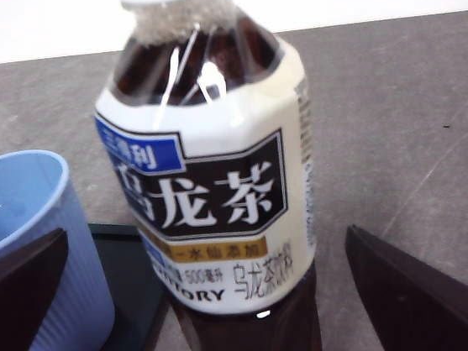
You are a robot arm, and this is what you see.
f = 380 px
In a depth visualization where nearer surfaces are drawn brighter, which would appear brighter, the blue cup @ (11, 199) or the bottle @ (202, 119)?
A. the bottle
B. the blue cup
A.
Listing them right to left as the camera sees them, which should I name first, the blue cup @ (11, 199) or the bottle @ (202, 119)?
A. the blue cup
B. the bottle
B.
If crop_x is updated from the bottle @ (202, 119)'s center x to the blue cup @ (11, 199)'s center x, does the crop move toward the left or right?
A. left
B. right
A.
Suppose a person claims the blue cup @ (11, 199) is farther from the lens than the bottle @ (202, 119). Is that person wrong or right?
A. wrong
B. right
B.
